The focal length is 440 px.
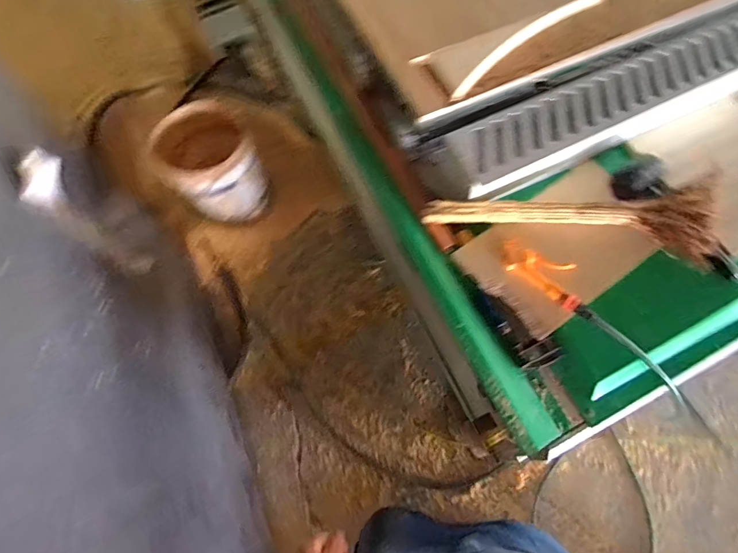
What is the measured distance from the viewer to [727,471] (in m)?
1.258

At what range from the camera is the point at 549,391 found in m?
0.727

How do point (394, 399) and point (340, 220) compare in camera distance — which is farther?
point (340, 220)

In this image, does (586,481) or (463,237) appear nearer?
(463,237)

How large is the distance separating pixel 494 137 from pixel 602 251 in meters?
0.390

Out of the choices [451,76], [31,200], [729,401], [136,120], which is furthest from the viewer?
[136,120]

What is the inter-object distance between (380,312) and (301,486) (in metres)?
0.579

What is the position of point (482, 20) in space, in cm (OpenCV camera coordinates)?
(25.8, -58.2, 95.4)

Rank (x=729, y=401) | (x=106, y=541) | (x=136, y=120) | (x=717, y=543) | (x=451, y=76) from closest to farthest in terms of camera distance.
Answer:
(x=106, y=541)
(x=451, y=76)
(x=717, y=543)
(x=729, y=401)
(x=136, y=120)

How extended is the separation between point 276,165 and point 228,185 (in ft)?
1.004

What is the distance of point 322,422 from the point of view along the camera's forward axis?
4.790 feet

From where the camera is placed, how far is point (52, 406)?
65.4 cm

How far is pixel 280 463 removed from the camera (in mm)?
1421

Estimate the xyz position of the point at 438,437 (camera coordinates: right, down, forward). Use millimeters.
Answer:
(222, 501, 1399)

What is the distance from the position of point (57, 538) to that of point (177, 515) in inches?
11.60

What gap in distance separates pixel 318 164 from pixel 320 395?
923 mm

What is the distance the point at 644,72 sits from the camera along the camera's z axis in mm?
833

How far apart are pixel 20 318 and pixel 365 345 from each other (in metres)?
0.990

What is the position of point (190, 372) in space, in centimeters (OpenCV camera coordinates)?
(-43.0, 23.2, 114.6)

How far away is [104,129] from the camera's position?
6.581 ft

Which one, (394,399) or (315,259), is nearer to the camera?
(394,399)

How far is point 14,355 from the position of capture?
2.046ft

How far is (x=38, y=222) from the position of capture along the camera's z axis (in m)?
0.772
